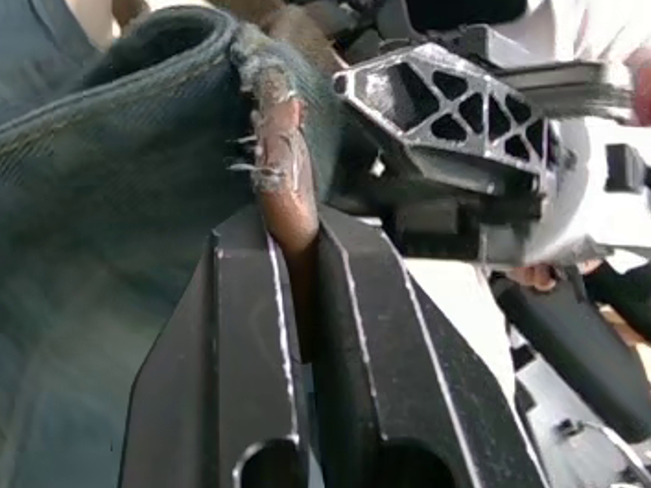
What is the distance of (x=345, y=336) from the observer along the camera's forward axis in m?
0.073

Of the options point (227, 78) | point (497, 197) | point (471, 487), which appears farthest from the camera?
point (497, 197)

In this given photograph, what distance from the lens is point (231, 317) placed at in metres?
0.070

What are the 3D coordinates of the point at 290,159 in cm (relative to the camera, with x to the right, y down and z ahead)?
(-0.4, -1.0, 8.7)

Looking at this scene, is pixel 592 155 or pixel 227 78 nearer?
pixel 227 78

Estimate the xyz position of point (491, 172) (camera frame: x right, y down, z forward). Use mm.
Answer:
(38, -17, 179)

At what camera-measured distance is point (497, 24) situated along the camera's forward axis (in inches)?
8.88

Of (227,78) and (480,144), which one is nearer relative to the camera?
(227,78)

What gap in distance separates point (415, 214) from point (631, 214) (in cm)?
7.0

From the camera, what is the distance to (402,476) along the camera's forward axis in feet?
0.212

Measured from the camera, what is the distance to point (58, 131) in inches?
4.25

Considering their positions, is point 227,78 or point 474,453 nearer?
point 474,453

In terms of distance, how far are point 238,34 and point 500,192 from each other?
105 mm

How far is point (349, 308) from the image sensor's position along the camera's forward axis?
0.245ft

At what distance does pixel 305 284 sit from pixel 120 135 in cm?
4.4

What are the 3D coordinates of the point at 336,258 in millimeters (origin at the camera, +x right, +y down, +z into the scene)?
(1, 1, 81)

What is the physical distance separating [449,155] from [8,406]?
0.102 metres

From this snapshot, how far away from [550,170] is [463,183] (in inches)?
1.51

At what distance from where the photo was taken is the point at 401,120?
145 mm

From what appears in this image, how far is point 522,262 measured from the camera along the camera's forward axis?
0.220 metres

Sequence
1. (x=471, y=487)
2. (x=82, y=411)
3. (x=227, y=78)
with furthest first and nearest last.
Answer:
1. (x=82, y=411)
2. (x=227, y=78)
3. (x=471, y=487)

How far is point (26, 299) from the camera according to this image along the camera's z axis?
0.141 m

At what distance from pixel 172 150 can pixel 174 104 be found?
1.2 cm
